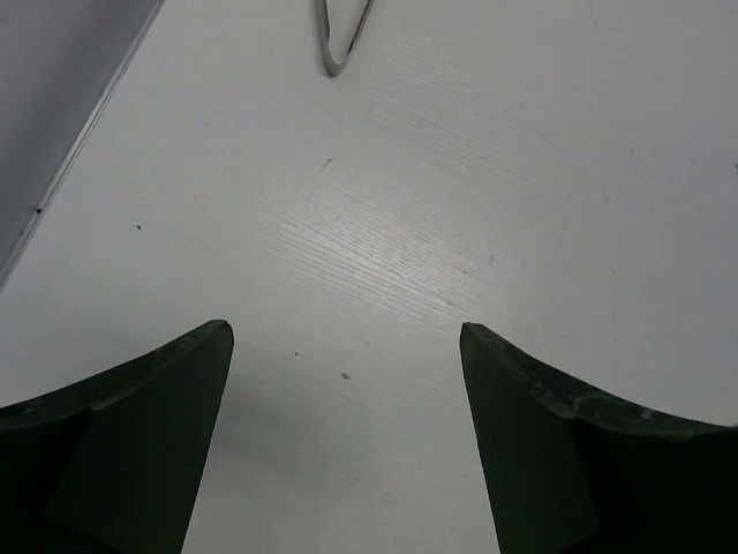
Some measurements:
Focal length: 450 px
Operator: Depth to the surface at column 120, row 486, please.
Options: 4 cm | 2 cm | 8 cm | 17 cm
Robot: 8 cm
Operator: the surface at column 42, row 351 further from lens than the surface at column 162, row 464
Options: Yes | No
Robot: Yes
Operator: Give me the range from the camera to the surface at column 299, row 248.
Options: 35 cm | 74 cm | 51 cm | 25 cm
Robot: 35 cm
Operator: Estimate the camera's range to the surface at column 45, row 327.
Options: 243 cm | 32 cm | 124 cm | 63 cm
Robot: 32 cm
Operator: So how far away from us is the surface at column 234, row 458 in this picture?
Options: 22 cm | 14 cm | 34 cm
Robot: 34 cm
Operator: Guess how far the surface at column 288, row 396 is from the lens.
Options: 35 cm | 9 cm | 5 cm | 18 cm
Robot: 35 cm
